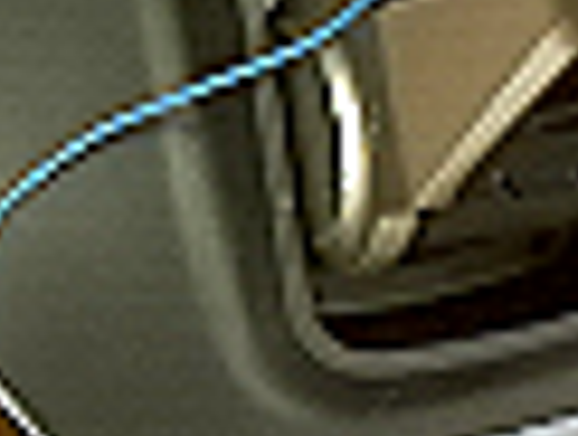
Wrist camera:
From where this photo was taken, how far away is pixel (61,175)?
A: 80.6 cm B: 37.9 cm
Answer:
B
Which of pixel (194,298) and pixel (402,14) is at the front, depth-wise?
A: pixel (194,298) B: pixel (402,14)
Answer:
B
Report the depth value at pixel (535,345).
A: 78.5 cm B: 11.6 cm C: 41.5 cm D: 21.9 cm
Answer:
C
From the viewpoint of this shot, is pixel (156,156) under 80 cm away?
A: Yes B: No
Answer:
A
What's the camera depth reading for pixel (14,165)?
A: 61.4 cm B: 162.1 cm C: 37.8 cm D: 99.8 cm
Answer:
C
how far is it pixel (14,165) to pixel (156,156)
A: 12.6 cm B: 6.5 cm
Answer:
B
